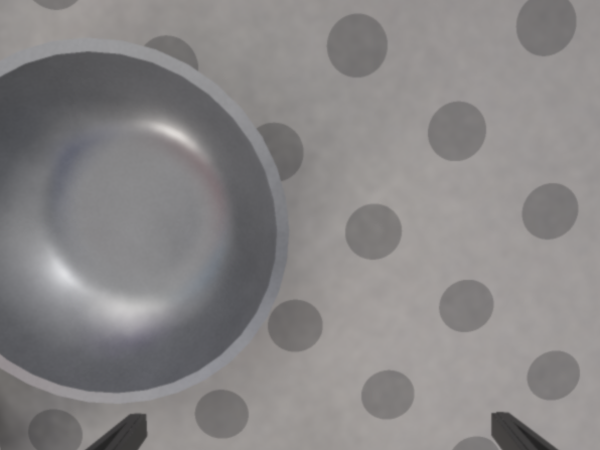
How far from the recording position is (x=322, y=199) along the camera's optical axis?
0.457 ft

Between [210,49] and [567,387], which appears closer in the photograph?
[210,49]

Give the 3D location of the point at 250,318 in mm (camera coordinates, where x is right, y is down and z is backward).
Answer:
(-13, 24, -115)

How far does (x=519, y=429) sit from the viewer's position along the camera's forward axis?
9.3cm

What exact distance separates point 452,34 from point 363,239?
67 mm

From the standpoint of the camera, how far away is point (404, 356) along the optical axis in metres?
0.149

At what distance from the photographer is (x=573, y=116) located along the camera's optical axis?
0.448ft

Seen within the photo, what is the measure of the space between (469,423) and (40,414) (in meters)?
0.146

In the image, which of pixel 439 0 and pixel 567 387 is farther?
pixel 567 387

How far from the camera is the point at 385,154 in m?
0.137

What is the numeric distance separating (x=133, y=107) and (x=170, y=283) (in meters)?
0.054

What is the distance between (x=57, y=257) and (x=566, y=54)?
0.166m

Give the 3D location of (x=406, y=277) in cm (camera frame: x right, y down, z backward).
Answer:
(3.5, 1.7, -14.4)

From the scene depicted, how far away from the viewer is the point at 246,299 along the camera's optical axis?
0.403ft

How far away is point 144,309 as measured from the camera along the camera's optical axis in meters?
0.137

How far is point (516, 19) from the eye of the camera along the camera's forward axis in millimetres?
131
